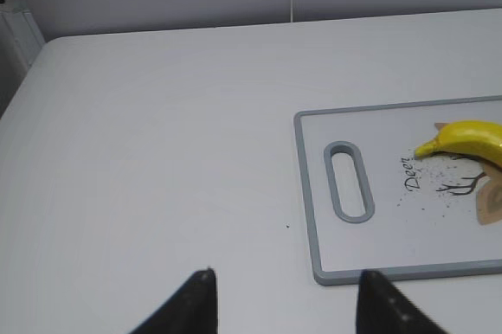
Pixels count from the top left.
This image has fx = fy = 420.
end effector to the board at pixel x=443, y=215 axial ... 0.263 metres
the board at pixel x=443, y=215 left-right relation to gripper ... Right
